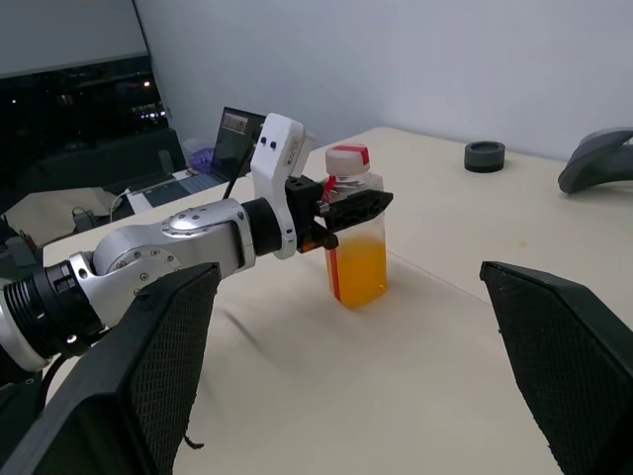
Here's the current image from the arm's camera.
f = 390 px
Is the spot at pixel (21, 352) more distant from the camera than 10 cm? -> yes
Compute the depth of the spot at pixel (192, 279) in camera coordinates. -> 8.5 cm
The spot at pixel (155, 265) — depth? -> 26.2 cm
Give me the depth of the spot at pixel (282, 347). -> 36.0 cm
